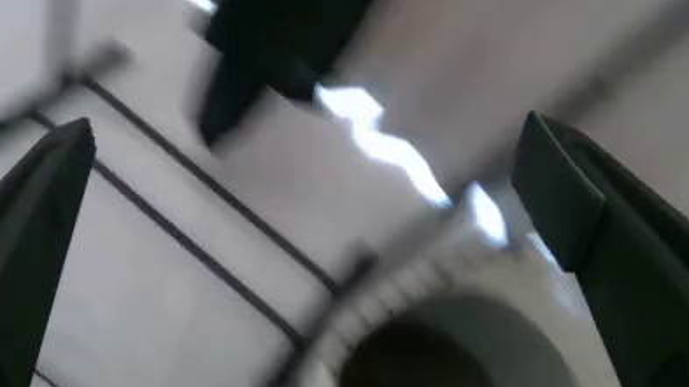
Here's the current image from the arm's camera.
What's the z-distance of the spot at (404, 98) from the camera? Tell me briefly.
The spot at (404, 98) lies at roughly 131.9 centimetres from the camera.
How far into the scene is the spot at (137, 230), counting from the camera? Tell me briefly.
The distance between the lens and the spot at (137, 230) is 106.5 centimetres.
I'd like the distance from the camera to the spot at (297, 354). Tell me briefly.
The spot at (297, 354) sits 109.4 centimetres from the camera.
